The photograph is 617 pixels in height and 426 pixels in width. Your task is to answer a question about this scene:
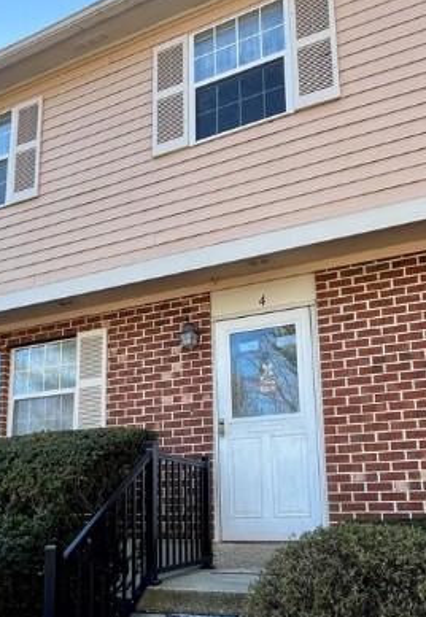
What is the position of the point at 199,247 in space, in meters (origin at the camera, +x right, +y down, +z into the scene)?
(-0.13, -0.56, 5.97)

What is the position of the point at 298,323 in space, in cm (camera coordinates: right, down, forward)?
(80, 17, 580)

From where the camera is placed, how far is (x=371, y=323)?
5462 millimetres

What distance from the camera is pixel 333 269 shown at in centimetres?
577

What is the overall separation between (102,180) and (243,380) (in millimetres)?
2762

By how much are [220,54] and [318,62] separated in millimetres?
1176

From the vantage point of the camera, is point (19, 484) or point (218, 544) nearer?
point (19, 484)

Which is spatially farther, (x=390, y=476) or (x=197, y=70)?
(x=197, y=70)

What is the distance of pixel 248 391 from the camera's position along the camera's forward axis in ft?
19.1

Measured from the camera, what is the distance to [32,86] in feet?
25.7

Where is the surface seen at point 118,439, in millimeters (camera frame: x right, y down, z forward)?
(-757, 1056, 4713)

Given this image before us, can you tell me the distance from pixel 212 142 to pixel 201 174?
1.08 ft

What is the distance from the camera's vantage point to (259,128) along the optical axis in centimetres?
603

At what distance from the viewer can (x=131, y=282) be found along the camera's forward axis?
6263 mm

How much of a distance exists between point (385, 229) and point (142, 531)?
314 cm

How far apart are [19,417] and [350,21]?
212 inches

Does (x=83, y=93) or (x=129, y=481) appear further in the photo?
(x=83, y=93)

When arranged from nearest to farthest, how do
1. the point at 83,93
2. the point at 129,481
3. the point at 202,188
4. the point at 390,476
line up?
the point at 129,481
the point at 390,476
the point at 202,188
the point at 83,93

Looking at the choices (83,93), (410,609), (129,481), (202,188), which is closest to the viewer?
(410,609)

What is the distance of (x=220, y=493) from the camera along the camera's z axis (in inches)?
219

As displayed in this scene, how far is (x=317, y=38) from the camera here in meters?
6.05

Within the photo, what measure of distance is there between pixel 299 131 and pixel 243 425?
274 cm

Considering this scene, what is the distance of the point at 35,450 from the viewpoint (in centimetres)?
460
